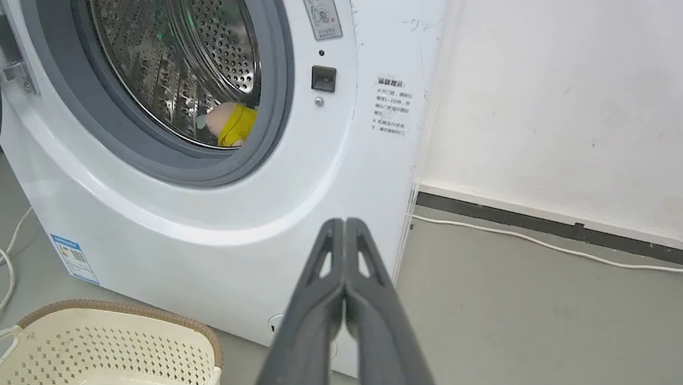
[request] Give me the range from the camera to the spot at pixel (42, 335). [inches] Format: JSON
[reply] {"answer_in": 19.4}
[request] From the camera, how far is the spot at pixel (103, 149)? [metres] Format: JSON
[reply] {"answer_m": 0.492}
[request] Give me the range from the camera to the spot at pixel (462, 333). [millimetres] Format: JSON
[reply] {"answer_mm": 679}
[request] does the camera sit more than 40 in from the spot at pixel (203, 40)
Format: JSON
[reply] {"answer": false}
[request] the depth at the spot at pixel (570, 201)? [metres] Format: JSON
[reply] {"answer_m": 0.851}
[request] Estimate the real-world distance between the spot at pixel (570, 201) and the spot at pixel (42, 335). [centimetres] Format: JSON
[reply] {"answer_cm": 104.0}
